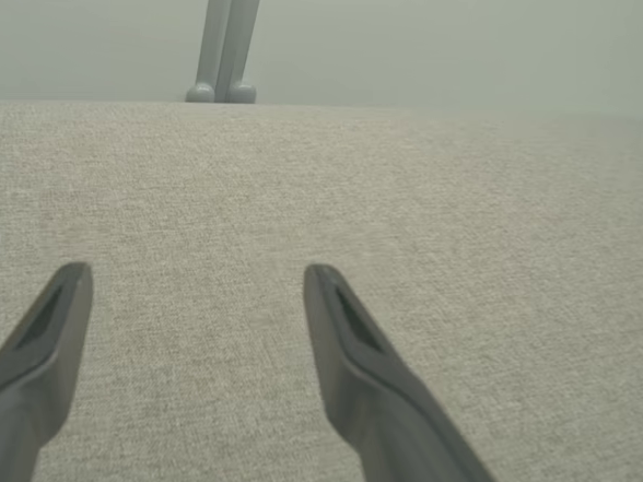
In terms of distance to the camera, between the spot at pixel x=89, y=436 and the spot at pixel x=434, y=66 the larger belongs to the spot at pixel x=434, y=66.
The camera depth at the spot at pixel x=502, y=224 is 29.0 centimetres.
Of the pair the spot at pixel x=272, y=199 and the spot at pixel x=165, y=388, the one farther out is the spot at pixel x=272, y=199.
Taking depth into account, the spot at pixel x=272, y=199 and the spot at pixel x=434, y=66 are 62.4 centimetres apart.
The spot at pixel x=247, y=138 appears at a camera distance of 29.6 centimetres.
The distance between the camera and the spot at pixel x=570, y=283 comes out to 26.8 centimetres.
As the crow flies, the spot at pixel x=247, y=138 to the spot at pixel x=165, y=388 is 17.3 centimetres.
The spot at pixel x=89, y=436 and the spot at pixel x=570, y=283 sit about 21.7 centimetres from each other.
